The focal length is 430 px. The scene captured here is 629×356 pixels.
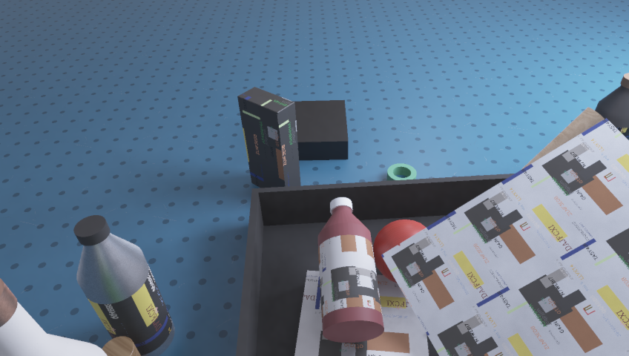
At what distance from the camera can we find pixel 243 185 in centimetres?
78.5

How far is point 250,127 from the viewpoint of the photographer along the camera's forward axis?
0.699 metres

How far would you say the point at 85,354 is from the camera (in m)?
0.318

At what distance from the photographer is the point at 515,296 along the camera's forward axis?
1.537 feet

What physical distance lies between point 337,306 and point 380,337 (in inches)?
3.32

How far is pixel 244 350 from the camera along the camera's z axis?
0.460 metres

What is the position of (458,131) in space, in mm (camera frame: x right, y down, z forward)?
(296, -95, 894)

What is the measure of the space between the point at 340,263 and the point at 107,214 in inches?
17.71

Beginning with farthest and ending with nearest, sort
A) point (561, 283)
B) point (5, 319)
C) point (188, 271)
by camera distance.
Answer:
point (188, 271) > point (561, 283) > point (5, 319)

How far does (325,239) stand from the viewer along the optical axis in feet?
1.759

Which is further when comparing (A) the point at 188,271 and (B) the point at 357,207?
(B) the point at 357,207

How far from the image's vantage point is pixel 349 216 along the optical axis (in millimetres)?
556

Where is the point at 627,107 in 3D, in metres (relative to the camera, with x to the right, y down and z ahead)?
(0.492, -0.111, 0.683)

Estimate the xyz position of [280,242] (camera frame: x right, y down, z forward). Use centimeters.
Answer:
(-5.2, 10.0, 67.1)

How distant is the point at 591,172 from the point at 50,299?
2.327 feet

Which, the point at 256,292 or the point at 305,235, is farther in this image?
the point at 305,235

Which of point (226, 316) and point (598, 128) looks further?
point (226, 316)

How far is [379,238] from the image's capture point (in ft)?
1.819

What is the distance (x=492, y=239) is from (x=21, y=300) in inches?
24.85

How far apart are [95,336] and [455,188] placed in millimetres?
546

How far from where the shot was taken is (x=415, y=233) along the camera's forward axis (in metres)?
0.535

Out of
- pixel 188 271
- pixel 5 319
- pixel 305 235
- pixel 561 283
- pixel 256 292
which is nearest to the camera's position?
pixel 5 319

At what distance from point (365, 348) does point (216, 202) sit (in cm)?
37.2
